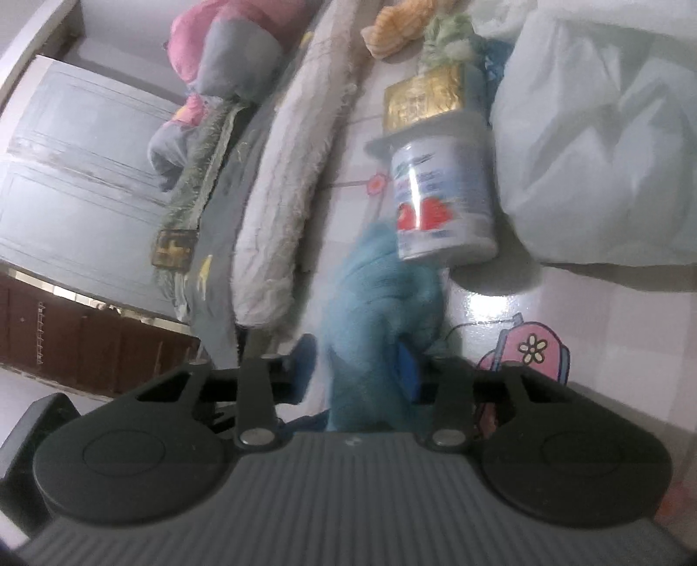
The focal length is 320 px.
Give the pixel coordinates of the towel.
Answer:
[374,296]

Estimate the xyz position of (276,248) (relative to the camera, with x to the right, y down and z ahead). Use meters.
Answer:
(-0.069, -0.018, 0.280)

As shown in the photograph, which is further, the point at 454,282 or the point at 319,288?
the point at 319,288

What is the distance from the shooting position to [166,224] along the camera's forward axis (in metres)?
0.62

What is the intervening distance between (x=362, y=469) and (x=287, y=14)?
0.75 m

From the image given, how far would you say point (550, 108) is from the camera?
0.282 ft

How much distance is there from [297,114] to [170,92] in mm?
3349

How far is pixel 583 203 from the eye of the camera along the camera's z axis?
0.274 feet

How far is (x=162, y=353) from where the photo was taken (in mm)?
2282

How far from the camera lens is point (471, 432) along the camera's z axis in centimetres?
5.7

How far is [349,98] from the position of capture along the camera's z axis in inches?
12.51

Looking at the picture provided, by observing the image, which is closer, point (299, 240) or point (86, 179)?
point (299, 240)

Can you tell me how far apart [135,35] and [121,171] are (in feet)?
5.35

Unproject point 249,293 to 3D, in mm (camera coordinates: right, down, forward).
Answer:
(-92, 21, 276)

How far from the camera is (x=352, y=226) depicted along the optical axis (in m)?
0.27

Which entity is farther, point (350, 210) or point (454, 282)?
point (350, 210)

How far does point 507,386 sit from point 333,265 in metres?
0.21

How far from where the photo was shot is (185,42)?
80.2cm
